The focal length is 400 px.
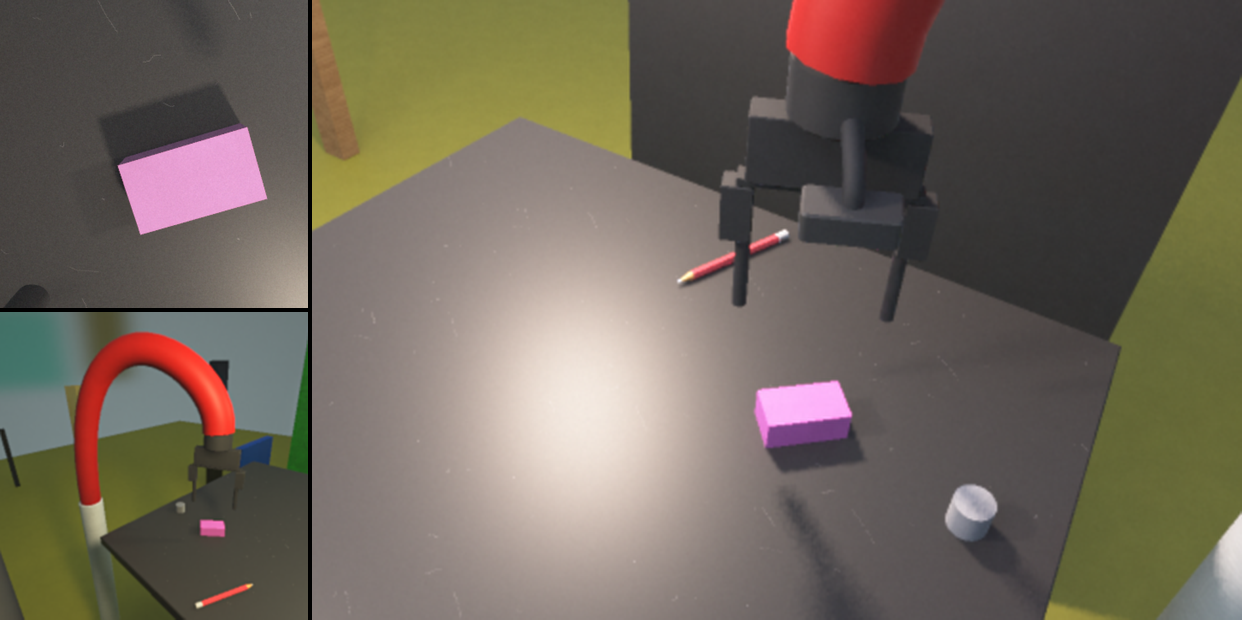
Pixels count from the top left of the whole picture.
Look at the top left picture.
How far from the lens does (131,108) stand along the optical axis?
227 millimetres

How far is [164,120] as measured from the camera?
22.7cm

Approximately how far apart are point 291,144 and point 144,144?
0.085m

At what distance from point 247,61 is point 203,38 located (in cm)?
2.8

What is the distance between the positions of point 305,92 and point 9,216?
0.189 m

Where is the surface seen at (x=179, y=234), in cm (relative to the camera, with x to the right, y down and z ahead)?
(1.5, 4.8, 23.6)

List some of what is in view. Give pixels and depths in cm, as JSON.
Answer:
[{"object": "block", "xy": [192, 178], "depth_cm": 20.3}]

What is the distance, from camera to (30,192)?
0.787 feet

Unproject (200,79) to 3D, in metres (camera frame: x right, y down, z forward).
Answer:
(0.026, -0.042, 0.221)

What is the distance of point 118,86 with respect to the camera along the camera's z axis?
0.226m

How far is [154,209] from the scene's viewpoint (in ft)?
0.680

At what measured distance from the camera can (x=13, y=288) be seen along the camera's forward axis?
250 mm

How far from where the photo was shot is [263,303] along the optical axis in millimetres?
238

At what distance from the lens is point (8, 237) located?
24.5cm
